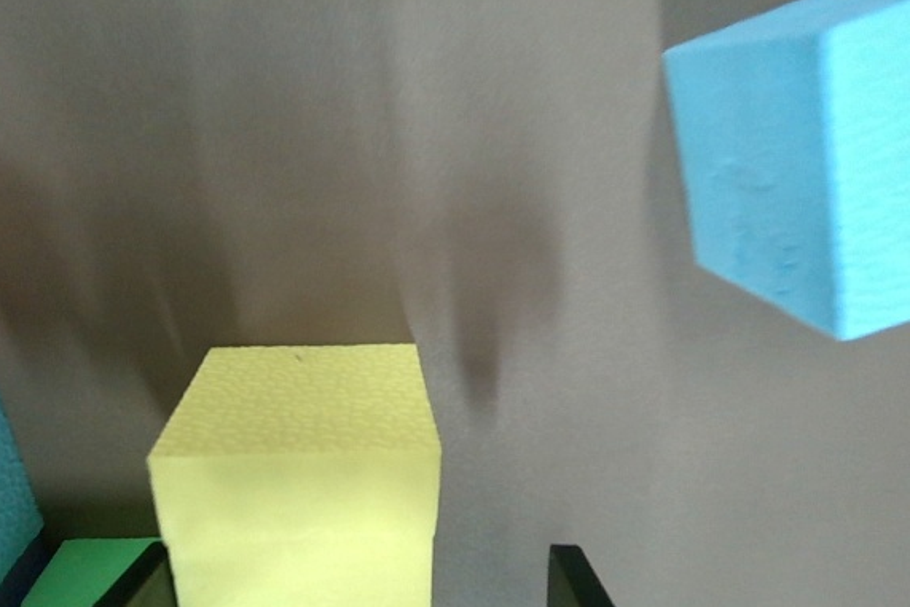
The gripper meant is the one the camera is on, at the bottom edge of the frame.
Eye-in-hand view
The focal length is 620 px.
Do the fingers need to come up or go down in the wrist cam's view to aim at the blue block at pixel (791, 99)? up
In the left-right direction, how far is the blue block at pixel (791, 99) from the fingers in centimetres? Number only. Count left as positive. -8.2
